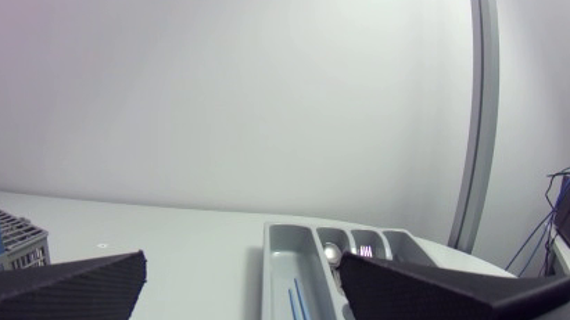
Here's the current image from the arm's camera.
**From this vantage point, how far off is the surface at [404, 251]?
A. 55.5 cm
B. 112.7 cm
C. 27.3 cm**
A

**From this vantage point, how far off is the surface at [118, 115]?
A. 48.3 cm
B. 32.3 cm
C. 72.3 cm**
C

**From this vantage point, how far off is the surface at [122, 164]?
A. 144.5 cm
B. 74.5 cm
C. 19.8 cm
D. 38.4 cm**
B

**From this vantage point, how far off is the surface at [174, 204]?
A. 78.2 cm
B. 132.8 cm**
A

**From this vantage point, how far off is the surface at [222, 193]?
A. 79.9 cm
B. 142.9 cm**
A

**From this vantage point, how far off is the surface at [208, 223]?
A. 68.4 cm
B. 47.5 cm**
A

